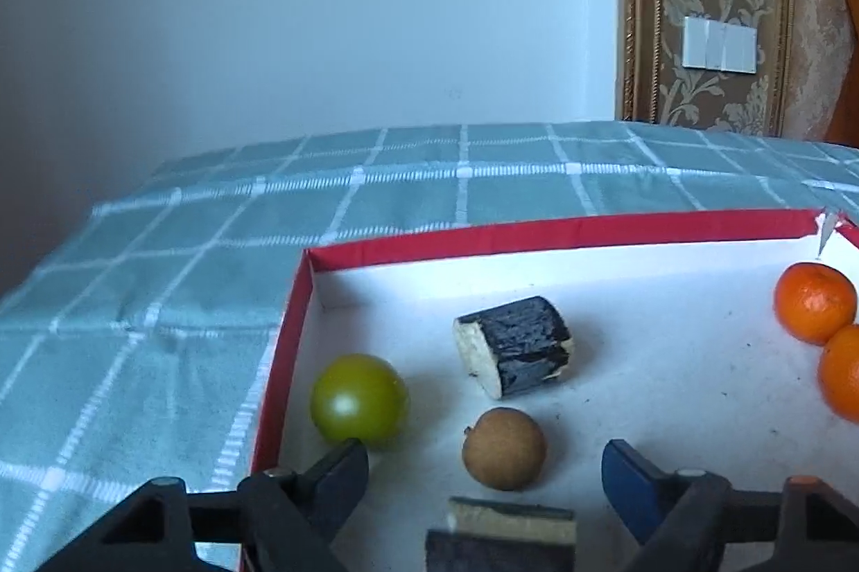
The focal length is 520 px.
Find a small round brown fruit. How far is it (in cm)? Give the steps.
Position in the image: (503, 447)
Edge pixels: (464, 442), (545, 455)
Span in pixels = sqrt((545 - 464)**2 + (455 - 442)**2) = 82 px
Real span ~ 2.5 cm
Depth = focal length * real span / span in pixels = 520 * 2.5 / 82 = 15.9 cm
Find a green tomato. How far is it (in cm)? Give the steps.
Position in the image: (361, 397)
Edge pixels: (311, 396), (408, 401)
Span in pixels = sqrt((408 - 311)**2 + (401 - 396)**2) = 97 px
Real span ~ 3.2 cm
Depth = focal length * real span / span in pixels = 520 * 3.2 / 97 = 17.2 cm
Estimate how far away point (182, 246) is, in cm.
32.0
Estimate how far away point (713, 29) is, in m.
0.694
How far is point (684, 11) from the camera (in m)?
0.669
